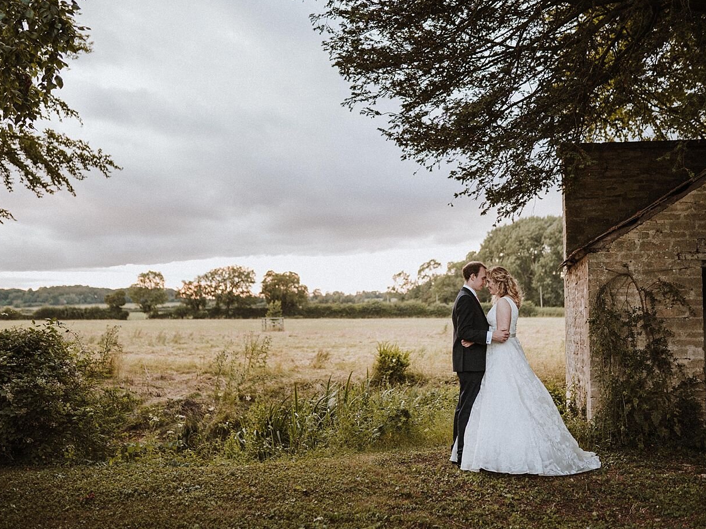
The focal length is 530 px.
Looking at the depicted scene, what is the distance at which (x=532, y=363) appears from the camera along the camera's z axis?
15.5m

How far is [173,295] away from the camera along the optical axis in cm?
3272

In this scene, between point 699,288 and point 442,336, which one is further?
point 442,336

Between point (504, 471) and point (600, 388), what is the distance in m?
2.17

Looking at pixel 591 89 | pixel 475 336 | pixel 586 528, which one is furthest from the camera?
pixel 591 89

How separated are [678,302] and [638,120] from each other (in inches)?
197

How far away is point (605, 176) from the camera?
25.4 ft

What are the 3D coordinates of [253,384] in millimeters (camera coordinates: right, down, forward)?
(-2285, 2761, 12381)

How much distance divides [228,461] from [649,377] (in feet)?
17.8

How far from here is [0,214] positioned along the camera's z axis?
920cm

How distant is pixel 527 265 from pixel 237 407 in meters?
29.1

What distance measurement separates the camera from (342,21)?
669 centimetres

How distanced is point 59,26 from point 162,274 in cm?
2965

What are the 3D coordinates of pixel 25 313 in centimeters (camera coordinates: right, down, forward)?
(-1175, 174, 1966)

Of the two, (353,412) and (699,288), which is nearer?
(699,288)

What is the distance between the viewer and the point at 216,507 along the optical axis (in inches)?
183

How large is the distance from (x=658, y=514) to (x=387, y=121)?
5226 millimetres

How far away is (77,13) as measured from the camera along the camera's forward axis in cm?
530

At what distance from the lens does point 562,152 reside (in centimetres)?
662

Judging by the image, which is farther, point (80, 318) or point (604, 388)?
point (80, 318)

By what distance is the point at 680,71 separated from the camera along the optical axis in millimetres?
8013

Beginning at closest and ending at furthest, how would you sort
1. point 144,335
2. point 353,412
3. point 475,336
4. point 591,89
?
point 475,336, point 591,89, point 353,412, point 144,335

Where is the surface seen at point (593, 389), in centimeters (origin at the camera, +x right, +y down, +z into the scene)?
(307, 159, 662)
